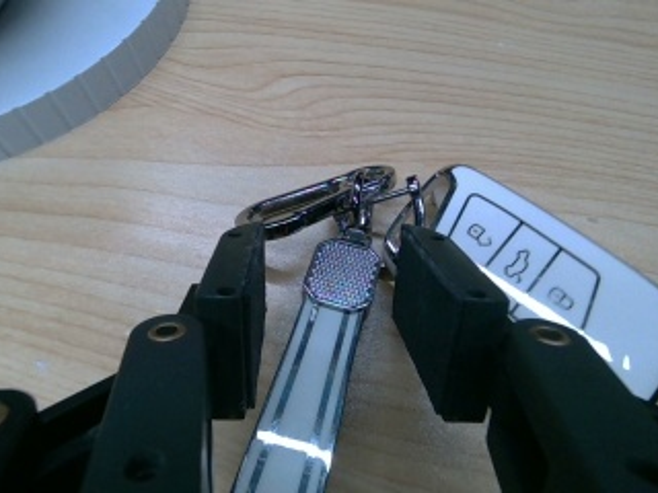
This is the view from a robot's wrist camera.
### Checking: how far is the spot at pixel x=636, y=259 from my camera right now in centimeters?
Looks like 12.7 centimetres.

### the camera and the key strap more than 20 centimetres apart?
nope

